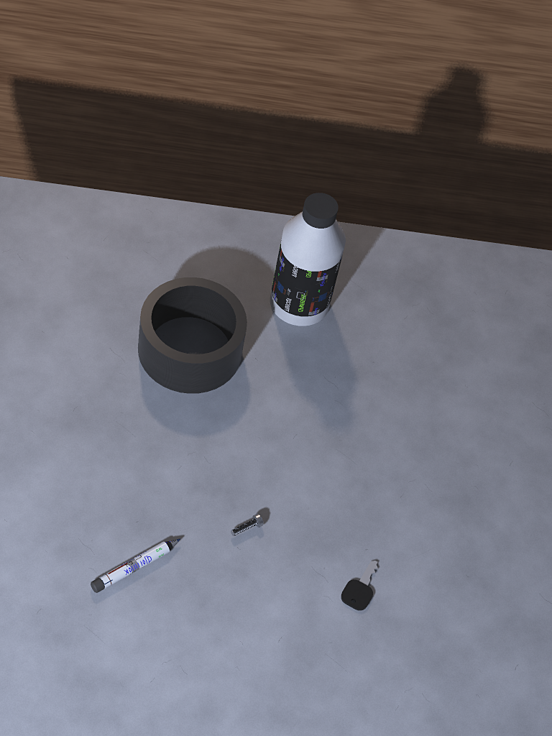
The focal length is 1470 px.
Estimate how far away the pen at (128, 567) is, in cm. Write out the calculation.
Physical size ≈ 8.6 cm
Edges: (92, 588), (179, 539)
Apparent size = √((179 - 92)² + (588 - 539)²) = 100 px
Distance = focal length × physical size / apparent size = 1470 × 8.6 / 100 = 126.4 cm
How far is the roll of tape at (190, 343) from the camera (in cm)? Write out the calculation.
Physical size ≈ 10.6 cm
Edges: (185, 392), (198, 278)
Apparent size = √((198 - 185)² + (392 - 278)²) = 115 px
Distance = focal length × physical size / apparent size = 1470 × 10.6 / 115 = 135.5 cm
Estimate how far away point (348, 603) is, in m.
1.22
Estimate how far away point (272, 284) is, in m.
1.38
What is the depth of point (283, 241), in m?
1.31
